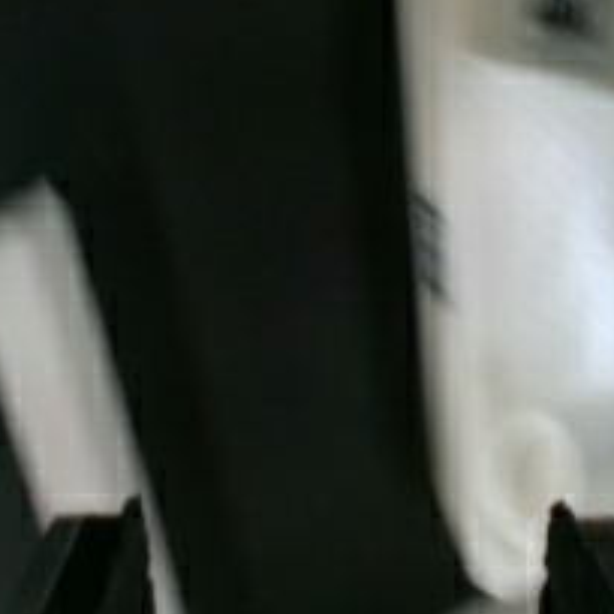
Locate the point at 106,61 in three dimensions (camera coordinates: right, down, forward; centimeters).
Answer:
(-7.1, -4.9, 16.9)

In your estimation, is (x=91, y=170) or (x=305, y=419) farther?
(x=305, y=419)

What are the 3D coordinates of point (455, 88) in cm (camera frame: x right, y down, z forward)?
(5.6, -4.6, 17.8)

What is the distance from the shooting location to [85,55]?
16.8 cm

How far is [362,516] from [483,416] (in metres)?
0.06

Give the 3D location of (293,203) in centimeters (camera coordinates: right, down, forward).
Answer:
(-0.5, -2.3, 18.4)

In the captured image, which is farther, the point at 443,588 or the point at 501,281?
the point at 443,588

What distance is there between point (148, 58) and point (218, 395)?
0.08 meters

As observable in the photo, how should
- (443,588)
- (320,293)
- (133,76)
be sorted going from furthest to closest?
(443,588) → (320,293) → (133,76)

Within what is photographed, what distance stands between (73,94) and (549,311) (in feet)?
0.63

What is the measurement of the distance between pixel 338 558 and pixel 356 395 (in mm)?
45

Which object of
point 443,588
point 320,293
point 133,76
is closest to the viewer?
point 133,76

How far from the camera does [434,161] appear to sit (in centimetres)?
18.2

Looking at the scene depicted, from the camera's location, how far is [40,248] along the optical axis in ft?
0.55

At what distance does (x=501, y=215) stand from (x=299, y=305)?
0.08 meters

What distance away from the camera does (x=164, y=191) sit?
0.18 metres

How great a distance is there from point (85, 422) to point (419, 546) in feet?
0.47

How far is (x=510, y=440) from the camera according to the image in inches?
7.90

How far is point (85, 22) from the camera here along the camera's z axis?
0.546ft

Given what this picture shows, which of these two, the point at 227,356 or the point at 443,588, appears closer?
the point at 227,356

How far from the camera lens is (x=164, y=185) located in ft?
0.58

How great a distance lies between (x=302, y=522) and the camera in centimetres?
20.9

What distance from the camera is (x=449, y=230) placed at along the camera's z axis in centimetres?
18.9
